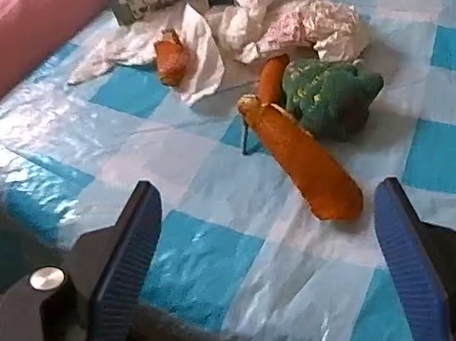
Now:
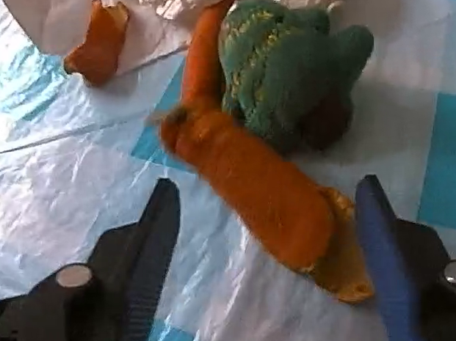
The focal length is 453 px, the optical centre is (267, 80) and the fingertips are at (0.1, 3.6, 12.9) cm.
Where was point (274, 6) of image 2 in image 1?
[321, 59]
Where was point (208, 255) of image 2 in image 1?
[274, 196]
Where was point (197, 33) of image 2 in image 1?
[265, 73]
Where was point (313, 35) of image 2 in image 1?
[347, 76]
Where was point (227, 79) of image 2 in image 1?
[288, 99]
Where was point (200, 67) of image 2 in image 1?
[269, 93]
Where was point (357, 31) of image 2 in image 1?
[374, 76]
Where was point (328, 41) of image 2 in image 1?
[356, 80]
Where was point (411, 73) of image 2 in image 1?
[402, 107]
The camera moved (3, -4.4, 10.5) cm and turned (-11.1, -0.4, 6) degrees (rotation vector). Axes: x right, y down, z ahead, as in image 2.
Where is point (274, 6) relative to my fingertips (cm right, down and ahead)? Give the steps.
In image 1: (321, 59)
Lens distortion: small
With the camera's turn undone = (321, 59) rotated by (11.1, 0.4, -6) degrees = (319, -37)
Parallax in x = 319 − 274 = 45 px
Pixels from centre = 319 − 267 = 52 px
Depth = (focal length × move right − pixels from centre × move ahead) / parallax = (453 × 3 − 52 × 10.5) / 45 = (1359 − 546) / 45 = 813 / 45 = 18.1 cm
Right of the camera = (x − centre x) × depth / focal length = (274 − 267) × 18.1 / 453 = 0.3 cm
Down from the camera = (y − centre y) × depth / focal length = (6 − 80) × 18.1 / 453 = -3.0 cm
From the fingertips = (right, down, depth) − fingertips = (0.3, -3.0, 18.1) − (0.1, 3.6, 12.9) = (0.2, -6.6, 5.2) cm
Between the fingers? no
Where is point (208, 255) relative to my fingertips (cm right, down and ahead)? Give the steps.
In image 1: (274, 196)
Lens distortion: large, but it mostly cancels out here
With the camera's turn undone = (274, 196) rotated by (11.1, 0.4, -6) degrees = (284, 105)
Parallax in y = 105 − 255 = -150 px
Pixels from centre = 105 − 80 = 25 px
Depth = (focal length × move down − pixels from centre × move ahead) / parallax = (453 × (-4.4) − 25 × 10.5) / (-150) = (-1993.2 − 262.5) / (-150) = -2255.7 / (-150) = 15.0 cm
Right of the camera ≈ -2.1 cm
Down from the camera ≈ 6.2 cm
From the fingertips = (right, down, depth) − fingertips = (-2.1, 6.2, 15.0) − (0.1, 3.6, 12.9) = (-2.2, 2.6, 2.1) cm
Between the fingers? no
